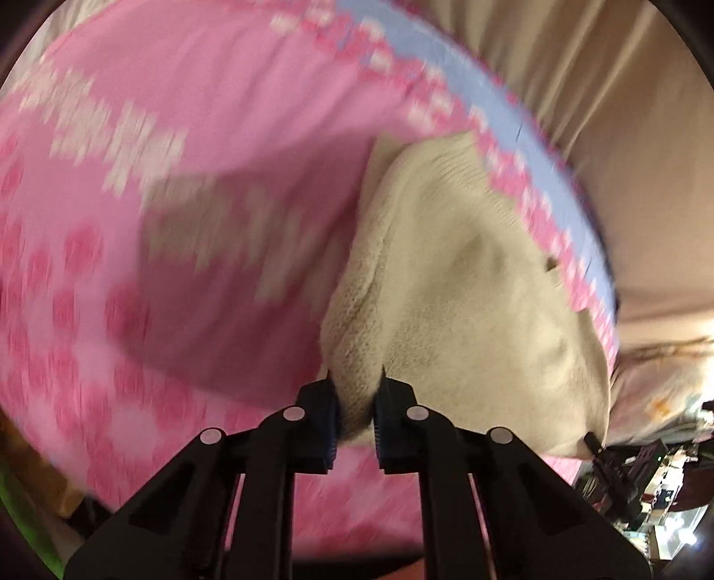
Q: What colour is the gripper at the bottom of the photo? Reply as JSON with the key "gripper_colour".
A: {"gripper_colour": "black"}
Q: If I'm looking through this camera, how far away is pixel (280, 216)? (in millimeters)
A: 178 millimetres
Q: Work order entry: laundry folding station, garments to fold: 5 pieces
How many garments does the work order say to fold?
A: The work order says to fold 5 pieces.
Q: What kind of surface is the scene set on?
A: It is set on a surface covered with a patterned cloth.
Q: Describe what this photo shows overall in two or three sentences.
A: A black two-fingered gripper is pinching the edge of a beige piece of fabric that lies on a pink patterned cloth. A second black gripper or similar device is at the fabric's far right corner. Tan draped material is visible at the upper right, with a cluttered, brightly lit area at the lower right.
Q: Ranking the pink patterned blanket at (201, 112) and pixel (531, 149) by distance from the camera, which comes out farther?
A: pixel (531, 149)
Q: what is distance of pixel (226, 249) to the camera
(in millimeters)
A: 161 millimetres
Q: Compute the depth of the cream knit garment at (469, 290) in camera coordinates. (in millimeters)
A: 202 millimetres
